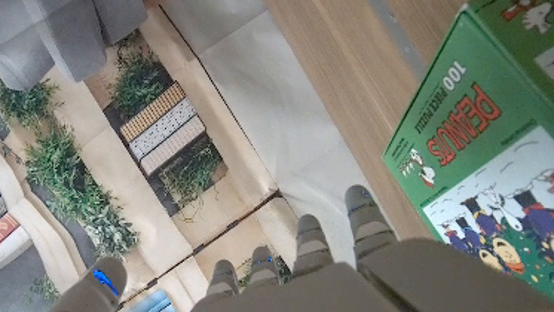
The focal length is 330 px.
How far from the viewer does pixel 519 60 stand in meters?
0.142

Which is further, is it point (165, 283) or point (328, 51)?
point (165, 283)

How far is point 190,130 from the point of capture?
0.548 metres

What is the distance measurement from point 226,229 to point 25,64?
1.460 feet

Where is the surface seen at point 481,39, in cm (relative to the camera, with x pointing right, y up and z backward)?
(7.2, 3.8, -14.9)

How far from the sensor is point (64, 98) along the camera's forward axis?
529mm

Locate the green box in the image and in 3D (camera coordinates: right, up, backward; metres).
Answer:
[542,168], at (0.097, -0.006, -0.152)

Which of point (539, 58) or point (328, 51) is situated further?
point (328, 51)

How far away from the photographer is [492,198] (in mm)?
189

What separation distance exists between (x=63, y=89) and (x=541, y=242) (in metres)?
0.621

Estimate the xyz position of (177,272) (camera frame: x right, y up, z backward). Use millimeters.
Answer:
(-176, -189, -544)

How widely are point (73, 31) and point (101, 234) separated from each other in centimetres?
33.4

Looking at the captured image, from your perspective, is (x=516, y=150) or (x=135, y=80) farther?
(x=135, y=80)

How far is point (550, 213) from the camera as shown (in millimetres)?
160

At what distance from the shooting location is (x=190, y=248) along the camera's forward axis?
21.53 inches

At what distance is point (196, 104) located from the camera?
552mm

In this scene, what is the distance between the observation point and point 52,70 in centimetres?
53.0

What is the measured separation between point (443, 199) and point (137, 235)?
47.1 cm
